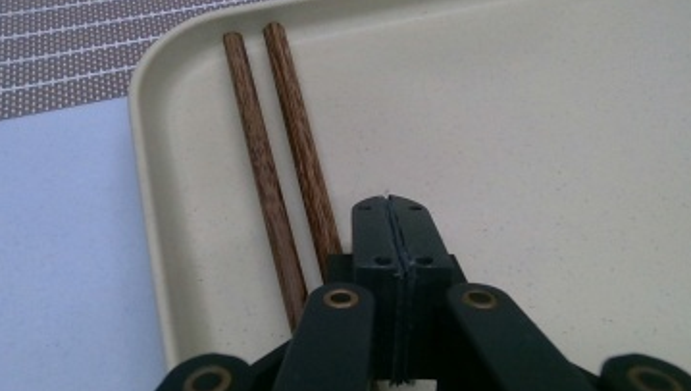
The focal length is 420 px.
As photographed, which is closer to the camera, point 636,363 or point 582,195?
point 636,363

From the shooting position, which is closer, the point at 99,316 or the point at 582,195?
the point at 99,316

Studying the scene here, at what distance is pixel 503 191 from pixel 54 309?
0.424ft

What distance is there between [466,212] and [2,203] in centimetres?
13.5

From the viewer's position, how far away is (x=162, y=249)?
0.104 meters

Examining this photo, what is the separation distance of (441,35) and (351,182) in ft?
0.241

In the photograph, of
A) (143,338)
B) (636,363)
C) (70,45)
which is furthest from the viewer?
(70,45)

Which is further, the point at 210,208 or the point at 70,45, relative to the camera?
the point at 70,45

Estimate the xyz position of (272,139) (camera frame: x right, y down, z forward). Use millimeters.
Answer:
(-23, -18, 133)

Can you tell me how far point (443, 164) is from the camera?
13.2 cm

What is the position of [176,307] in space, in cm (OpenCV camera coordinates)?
(-4.1, 2.7, 9.9)

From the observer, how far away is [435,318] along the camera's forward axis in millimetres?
77

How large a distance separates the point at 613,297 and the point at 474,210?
0.044 metres

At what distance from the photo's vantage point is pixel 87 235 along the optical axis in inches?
4.56

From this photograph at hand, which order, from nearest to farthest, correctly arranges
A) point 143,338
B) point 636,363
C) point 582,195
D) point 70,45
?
1. point 636,363
2. point 143,338
3. point 582,195
4. point 70,45

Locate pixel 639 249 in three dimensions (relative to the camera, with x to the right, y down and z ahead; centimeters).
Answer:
(8.7, 1.6, 12.2)

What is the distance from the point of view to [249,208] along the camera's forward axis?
12.1cm

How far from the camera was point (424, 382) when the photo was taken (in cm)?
8.6

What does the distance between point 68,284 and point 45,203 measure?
0.090ft

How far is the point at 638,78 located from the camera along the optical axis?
15.5 cm

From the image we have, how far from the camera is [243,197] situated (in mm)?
123

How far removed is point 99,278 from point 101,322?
1.2 cm

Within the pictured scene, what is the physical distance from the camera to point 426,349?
7.9 centimetres
